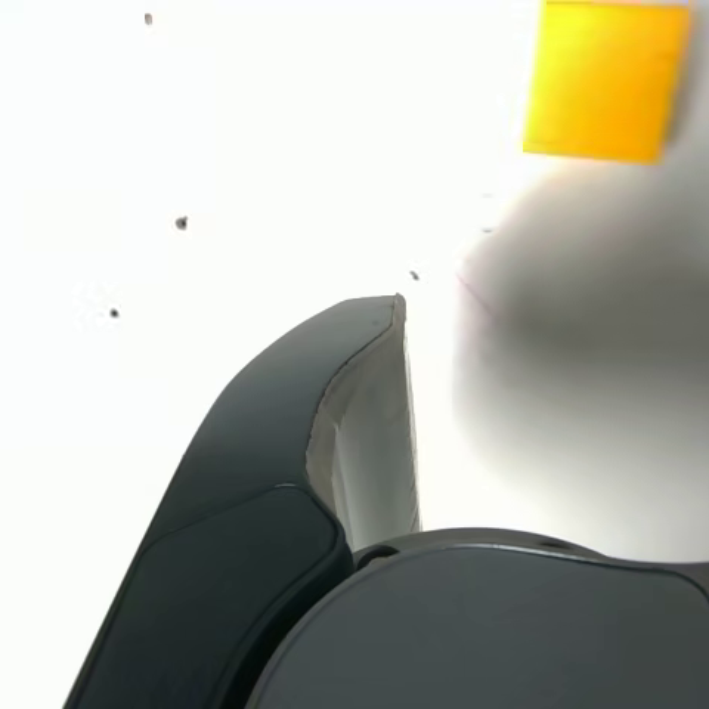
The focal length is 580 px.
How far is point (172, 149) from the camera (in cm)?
23.3
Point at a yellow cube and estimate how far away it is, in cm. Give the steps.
Pixel: (607, 79)
Edges: (531, 70), (678, 85)
Apparent span = √((678 - 531)² + (85 - 70)²) = 148 px
Physical span ≈ 4.2 cm
Distance from the camera = focal length · physical span / apparent span = 580 · 4.2 / 148 = 16.5 cm
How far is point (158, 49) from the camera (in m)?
0.221
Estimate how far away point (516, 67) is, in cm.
19.8
